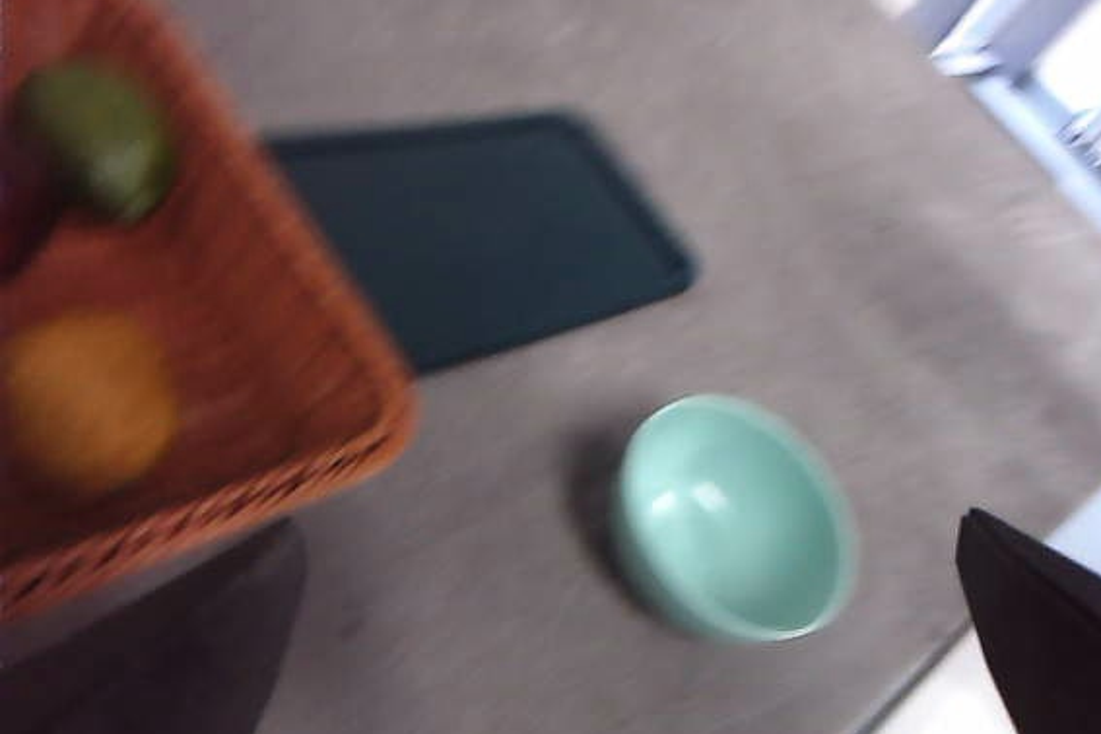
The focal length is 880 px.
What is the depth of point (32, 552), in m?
0.313
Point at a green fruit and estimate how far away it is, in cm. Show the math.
Position in the image: (105, 136)
Opposite edges: (56, 64), (154, 208)
Size in pixels = √((154 − 56)² + (208 − 64)²) = 174 px
True size ≈ 7.3 cm
Depth = focal length × true size / size in pixels = 880 × 7.3 / 174 = 36.9 cm
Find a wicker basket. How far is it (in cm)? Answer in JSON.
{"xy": [292, 379], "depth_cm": 37.7}
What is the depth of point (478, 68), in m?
0.619
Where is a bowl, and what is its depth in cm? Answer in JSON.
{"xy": [731, 515], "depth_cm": 46.6}
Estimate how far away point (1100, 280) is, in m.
0.878
